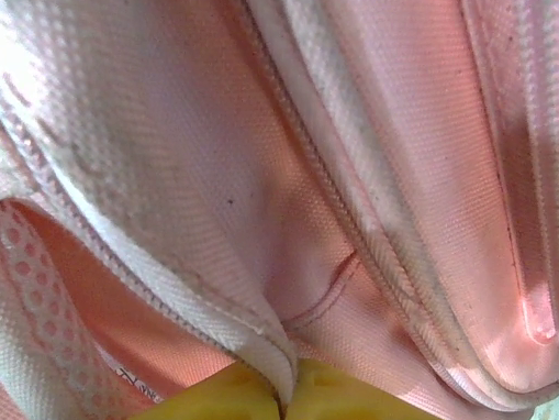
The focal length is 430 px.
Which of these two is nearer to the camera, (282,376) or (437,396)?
(282,376)

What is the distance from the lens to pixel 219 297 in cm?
6.9

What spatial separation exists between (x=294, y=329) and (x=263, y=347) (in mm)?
30

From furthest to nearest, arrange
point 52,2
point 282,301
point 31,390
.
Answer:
1. point 282,301
2. point 31,390
3. point 52,2

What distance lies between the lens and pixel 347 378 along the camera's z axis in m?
0.078

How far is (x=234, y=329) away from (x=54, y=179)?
36mm

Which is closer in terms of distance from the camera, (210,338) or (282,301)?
(210,338)

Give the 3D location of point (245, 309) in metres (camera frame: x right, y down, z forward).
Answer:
(-0.006, 0.017, 0.071)

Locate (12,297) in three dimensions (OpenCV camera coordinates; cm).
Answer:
(-4.7, 1.5, 7.3)

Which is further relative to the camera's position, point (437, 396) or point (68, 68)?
point (437, 396)

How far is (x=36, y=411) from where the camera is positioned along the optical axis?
0.077 metres

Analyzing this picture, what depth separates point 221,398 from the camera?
72 millimetres

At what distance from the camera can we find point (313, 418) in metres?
0.067

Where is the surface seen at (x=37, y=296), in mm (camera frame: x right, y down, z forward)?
(-44, 16, 76)

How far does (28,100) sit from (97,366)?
52mm

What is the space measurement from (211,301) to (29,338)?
0.035 meters

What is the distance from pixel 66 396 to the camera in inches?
3.08

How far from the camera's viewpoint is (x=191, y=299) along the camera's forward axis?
0.221 feet

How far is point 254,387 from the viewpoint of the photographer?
7.6 centimetres

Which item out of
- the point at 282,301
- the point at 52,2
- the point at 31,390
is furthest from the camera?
the point at 282,301

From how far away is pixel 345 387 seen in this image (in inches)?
2.95

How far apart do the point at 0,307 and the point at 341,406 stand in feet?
0.200
